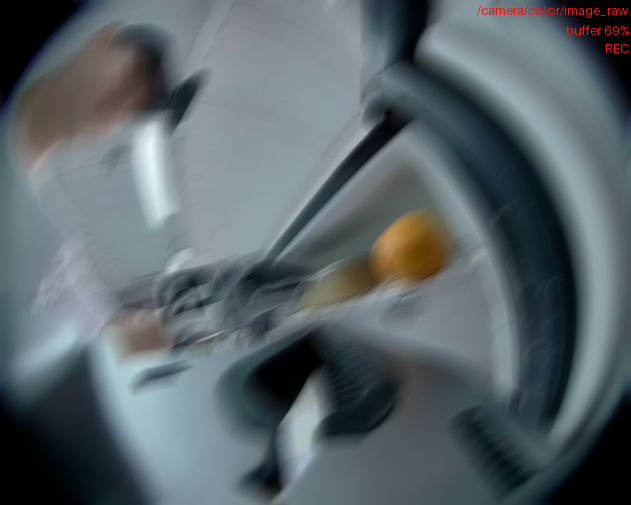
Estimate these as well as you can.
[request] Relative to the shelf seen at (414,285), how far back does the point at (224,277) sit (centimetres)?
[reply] 6.4 centimeters
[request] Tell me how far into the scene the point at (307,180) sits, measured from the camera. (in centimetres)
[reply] 250.8 centimeters
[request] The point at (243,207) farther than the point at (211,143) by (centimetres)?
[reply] 121.6 centimeters
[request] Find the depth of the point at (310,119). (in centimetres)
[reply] 146.1 centimeters
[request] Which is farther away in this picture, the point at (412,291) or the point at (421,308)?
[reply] the point at (421,308)
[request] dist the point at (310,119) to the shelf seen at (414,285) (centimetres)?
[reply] 212.1 centimeters
